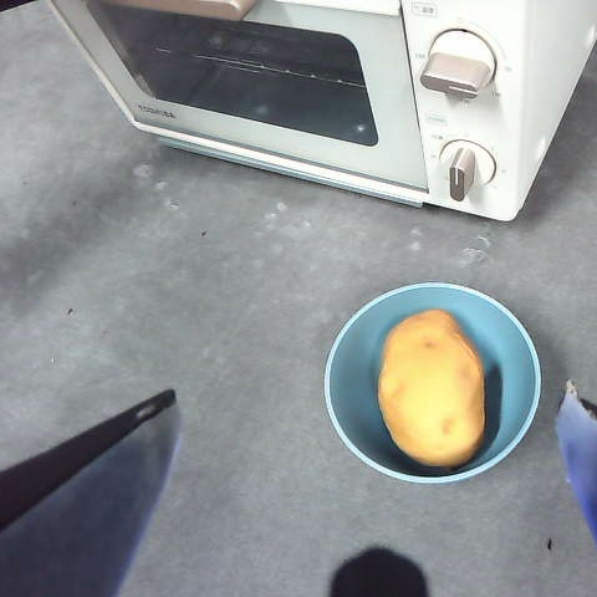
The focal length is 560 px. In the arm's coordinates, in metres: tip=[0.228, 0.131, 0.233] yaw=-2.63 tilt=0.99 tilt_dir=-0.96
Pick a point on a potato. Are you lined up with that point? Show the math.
Potato: at (430, 388)
Spot straight below the gripper: (422, 571)
Gap right in the image ≈ 0.012 m
Gap up in the image ≈ 0.080 m
Image right, in the arm's axes = (cos(yaw), sin(yaw)) = (cos(-2.63), sin(-2.63)) = (-0.872, -0.490)
Image up, in the arm's axes = (-sin(yaw), cos(yaw)) = (0.490, -0.872)
Move = gap right * image right + gap up * image up = 0.012 * (-0.872, -0.490) + 0.080 * (0.490, -0.872) = (0.029, -0.076) m
New position = tip + move = (0.228, 0.131) + (0.029, -0.076) = (0.257, 0.055) m
Length of the move = sqrt(0.029^2 + (-0.076)^2) = 0.081 m
Lined up (within 0.02 m)? 0.081 >= 0.02, so no
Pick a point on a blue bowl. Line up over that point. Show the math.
Blue bowl: at (348, 409)
Spot straight below the gripper: (422, 571)
Gap right in the image ≈ -0.037 m
Gap up in the image ≈ 0.079 m
Image right, in the arm's axes = (cos(yaw), sin(yaw)) = (cos(-2.63), sin(-2.63)) = (-0.872, -0.490)
Image up, in the arm's axes = (-sin(yaw), cos(yaw)) = (0.490, -0.872)
Move = gap right * image right + gap up * image up = -0.037 * (-0.872, -0.490) + 0.079 * (0.490, -0.872) = (0.071, -0.051) m
New position = tip + move = (0.228, 0.131) + (0.071, -0.051) = (0.299, 0.080) m
Length of the move = sqrt(0.071^2 + (-0.051)^2) = 0.087 m
Lined up before moving (within 0.02 m)? 0.087 >= 0.02, so no
